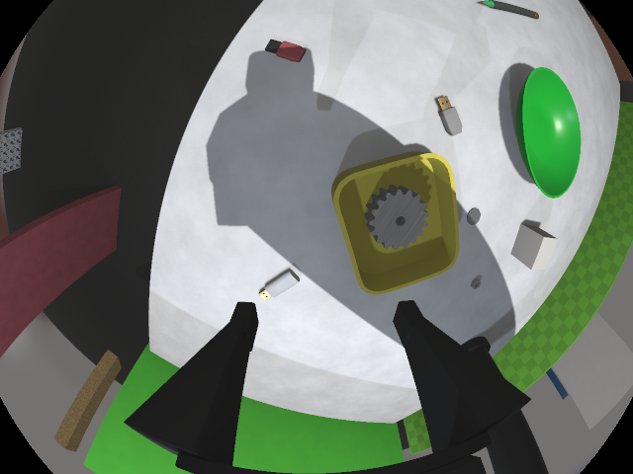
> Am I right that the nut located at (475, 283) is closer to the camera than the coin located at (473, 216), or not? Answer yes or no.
no
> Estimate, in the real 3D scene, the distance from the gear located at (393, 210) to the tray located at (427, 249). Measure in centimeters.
7.6 centimeters
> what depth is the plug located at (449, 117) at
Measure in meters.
0.154 meters
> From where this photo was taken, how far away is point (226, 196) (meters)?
0.198 meters
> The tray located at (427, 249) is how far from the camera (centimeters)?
21.6 centimeters
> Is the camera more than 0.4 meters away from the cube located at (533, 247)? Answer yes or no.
no
